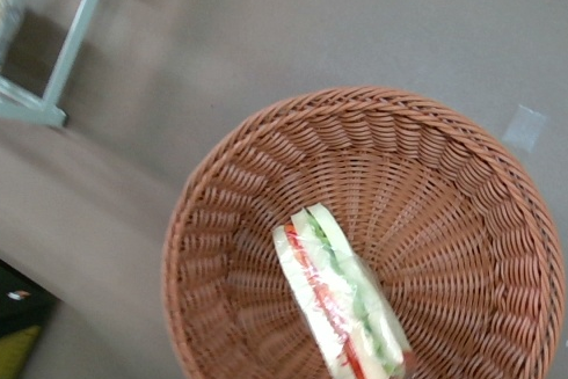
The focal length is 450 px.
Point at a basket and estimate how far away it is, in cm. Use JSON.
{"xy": [232, 235], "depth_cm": 37.5}
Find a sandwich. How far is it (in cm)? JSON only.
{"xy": [340, 314], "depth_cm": 28.6}
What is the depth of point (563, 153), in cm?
34.9
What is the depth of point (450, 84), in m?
0.35
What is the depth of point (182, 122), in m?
0.38
